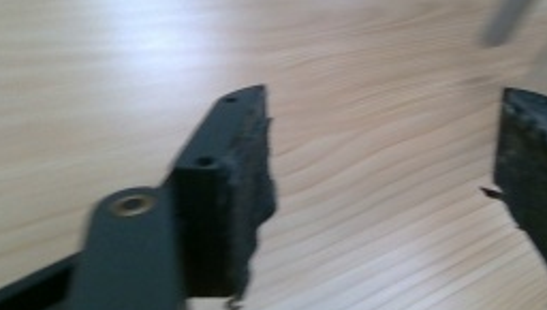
[INFO] farther target (the spot at (73, 178), the spot at (498, 99)): The spot at (498, 99)
[INFO] 3D distance between the spot at (274, 251) and the spot at (45, 7): 16 cm
[INFO] the spot at (274, 251) depth estimate: 16 cm
[INFO] depth of the spot at (26, 302): 7 cm
[INFO] range the spot at (73, 178) to the spot at (233, 251): 10 cm
[INFO] the spot at (22, 65) depth: 20 cm
[INFO] straight-line distance the spot at (26, 302) to the spot at (22, 65): 15 cm
[INFO] the spot at (45, 7)-the spot at (233, 251) closer to camera: The spot at (233, 251)
